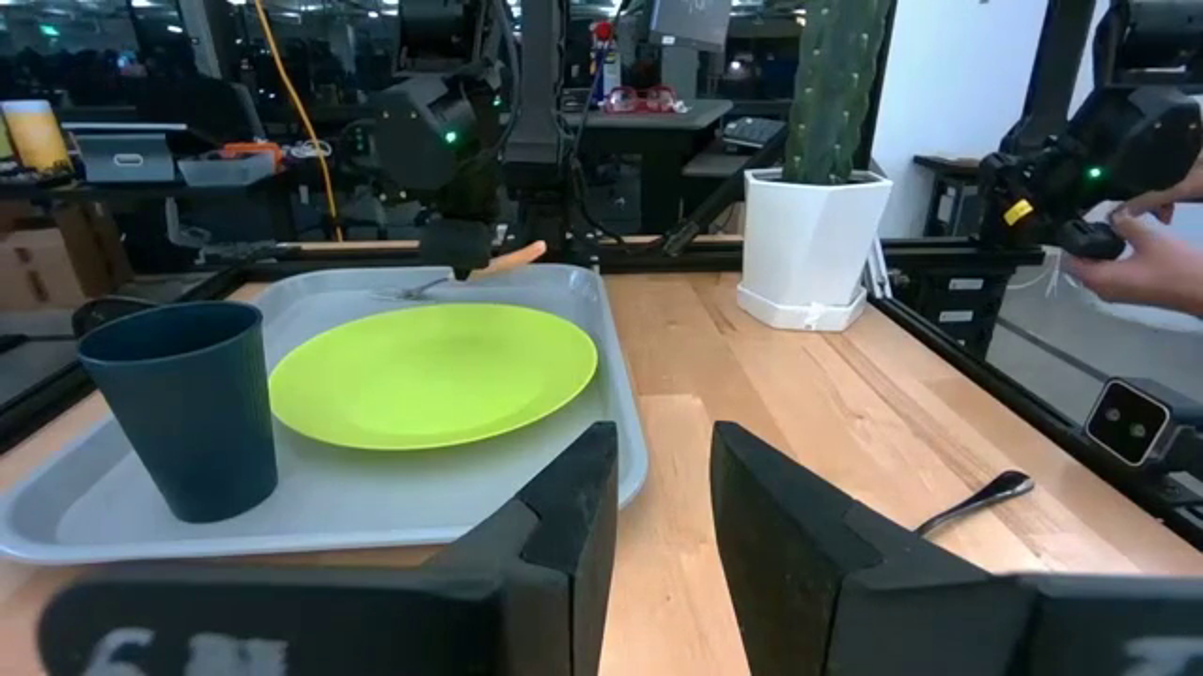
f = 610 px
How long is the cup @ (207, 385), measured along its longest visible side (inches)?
4.7
